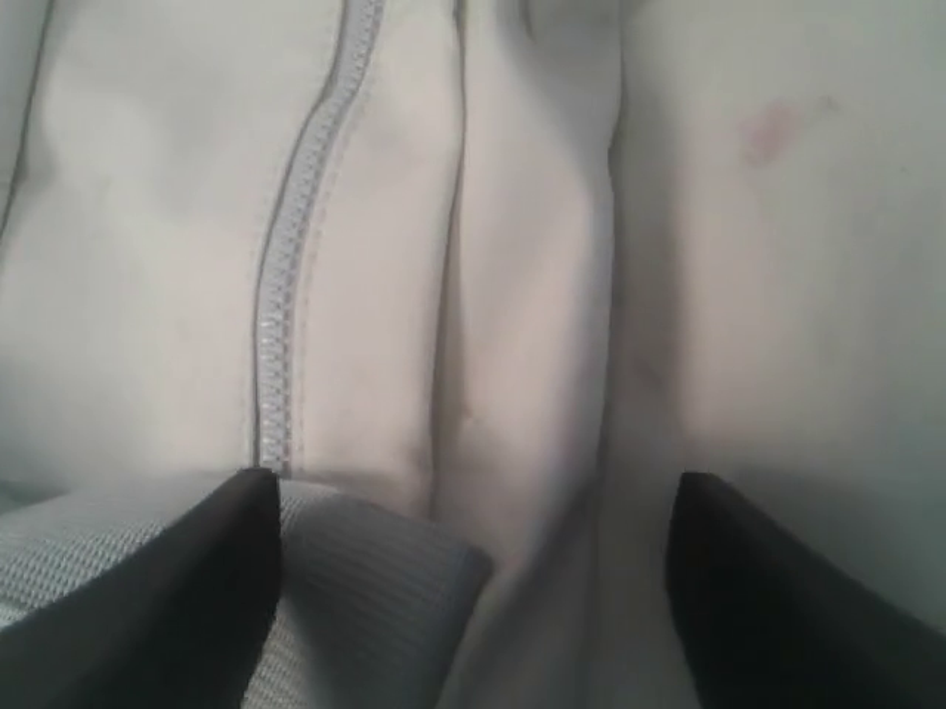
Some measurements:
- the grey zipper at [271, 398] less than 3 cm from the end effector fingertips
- no
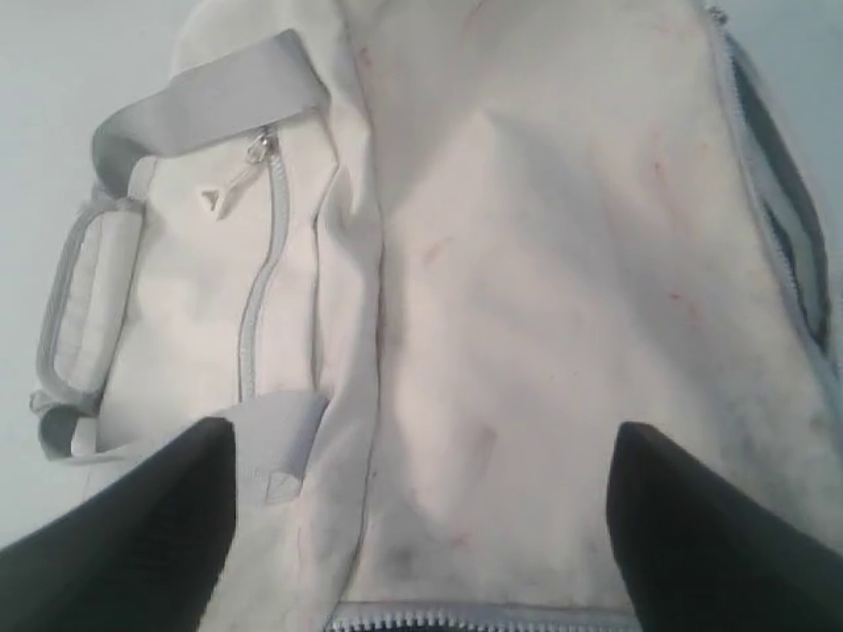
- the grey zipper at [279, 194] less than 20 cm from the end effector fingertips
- no
